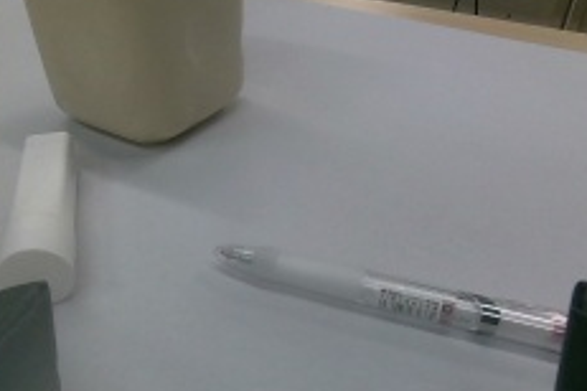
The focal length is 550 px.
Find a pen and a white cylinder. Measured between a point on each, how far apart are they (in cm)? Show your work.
Pen: at (440, 311), depth ~ 17.3 cm
White cylinder: at (41, 239), depth ~ 17.8 cm
Difference in the image plane ~ 12.9 cm
Depth difference = 17.8 - 17.3 = 0.5 cm
Straight-line distance = sqrt(difference in the image plane**2 + depth difference**2) = sqrt(12.9**2 + 0.5**2) = 12.9 cm
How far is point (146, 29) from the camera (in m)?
0.225
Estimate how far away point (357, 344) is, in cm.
17.2
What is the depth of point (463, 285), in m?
0.190
